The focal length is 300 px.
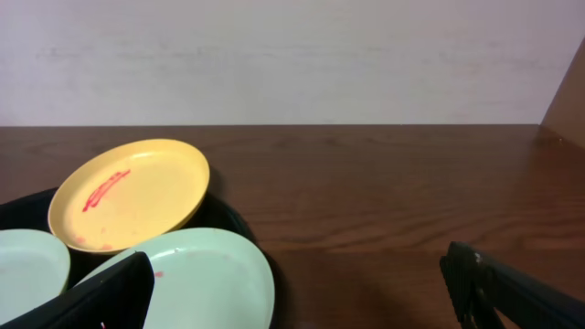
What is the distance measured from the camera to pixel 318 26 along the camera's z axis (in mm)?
532

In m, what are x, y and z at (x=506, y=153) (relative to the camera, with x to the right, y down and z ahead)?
(0.392, -0.018, 0.531)

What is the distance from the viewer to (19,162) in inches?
19.14

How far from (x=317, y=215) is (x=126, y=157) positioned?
0.890 ft

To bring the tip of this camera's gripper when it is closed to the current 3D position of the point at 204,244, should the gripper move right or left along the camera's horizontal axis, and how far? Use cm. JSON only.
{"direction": "left", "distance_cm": 8.4}

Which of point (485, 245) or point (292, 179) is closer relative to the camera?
point (485, 245)

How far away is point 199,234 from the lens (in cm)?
29.3

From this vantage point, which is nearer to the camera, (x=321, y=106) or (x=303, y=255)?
(x=303, y=255)

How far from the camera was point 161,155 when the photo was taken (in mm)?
412

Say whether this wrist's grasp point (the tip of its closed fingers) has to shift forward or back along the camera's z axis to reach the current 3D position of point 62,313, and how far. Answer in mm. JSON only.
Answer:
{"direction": "back", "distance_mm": 34}

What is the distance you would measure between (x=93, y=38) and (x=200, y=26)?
7.63 inches

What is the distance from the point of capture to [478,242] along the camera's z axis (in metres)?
0.34

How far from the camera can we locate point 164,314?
24.6 cm

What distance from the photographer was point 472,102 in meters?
0.62

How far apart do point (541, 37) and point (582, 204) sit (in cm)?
33.8

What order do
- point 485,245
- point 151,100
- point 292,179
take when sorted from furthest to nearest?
point 151,100
point 292,179
point 485,245

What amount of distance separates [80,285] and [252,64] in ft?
1.76

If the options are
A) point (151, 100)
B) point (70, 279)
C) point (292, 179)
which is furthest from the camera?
point (151, 100)

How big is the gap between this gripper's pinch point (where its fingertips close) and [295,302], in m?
0.21

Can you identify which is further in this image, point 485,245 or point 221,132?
point 221,132

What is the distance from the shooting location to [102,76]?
0.56 m

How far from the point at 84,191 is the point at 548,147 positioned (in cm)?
76.6

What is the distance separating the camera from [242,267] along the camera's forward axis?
0.27m

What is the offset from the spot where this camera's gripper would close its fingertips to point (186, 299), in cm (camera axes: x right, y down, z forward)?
(-9.0, 8.4, 16.3)

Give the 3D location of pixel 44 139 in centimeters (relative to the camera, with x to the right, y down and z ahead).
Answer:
(-46.7, -4.6, 55.9)

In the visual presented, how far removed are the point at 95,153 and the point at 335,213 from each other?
0.43 m

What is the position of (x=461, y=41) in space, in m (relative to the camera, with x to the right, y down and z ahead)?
(0.323, -0.229, 0.554)
